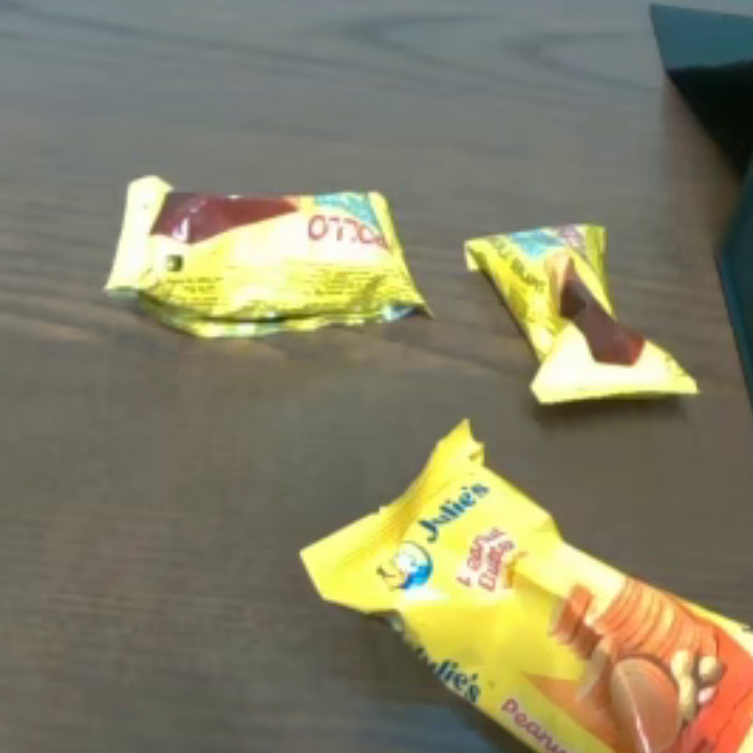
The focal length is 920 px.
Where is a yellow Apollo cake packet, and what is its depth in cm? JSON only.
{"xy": [239, 261], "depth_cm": 29.9}
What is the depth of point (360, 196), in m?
0.326
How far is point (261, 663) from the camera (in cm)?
23.8
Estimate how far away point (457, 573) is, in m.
0.227
